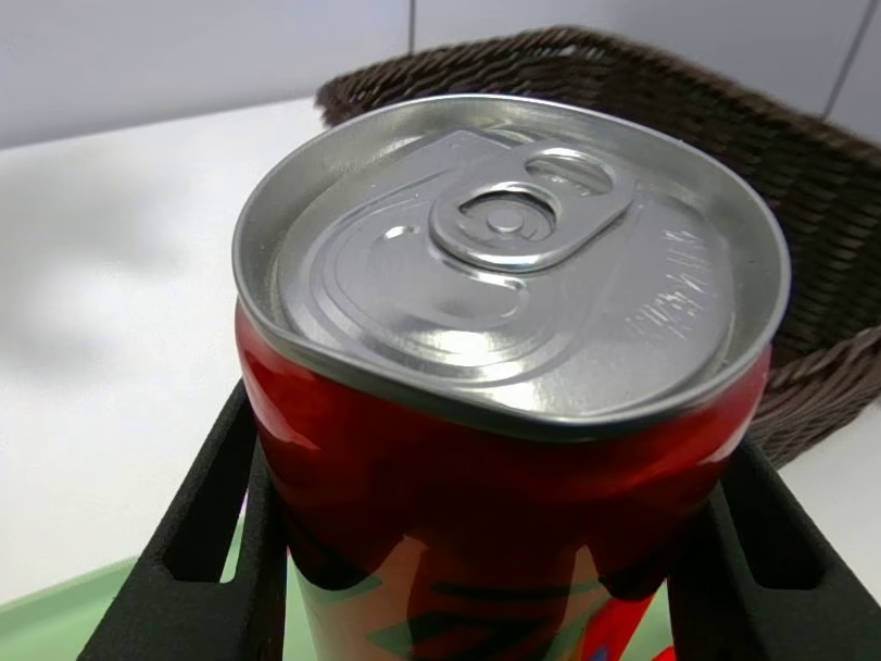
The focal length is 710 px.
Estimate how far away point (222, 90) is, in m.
0.598
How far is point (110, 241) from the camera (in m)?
0.444
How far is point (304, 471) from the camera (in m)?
0.086
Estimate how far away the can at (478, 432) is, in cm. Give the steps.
Actual span ≈ 5.8 cm
Edges: (260, 432), (743, 432)
Span in the image = 743 - 260 = 483 px
Distance from the camera = focal length × actual span / span in the image = 710 × 5.8 / 483 = 8.5 cm
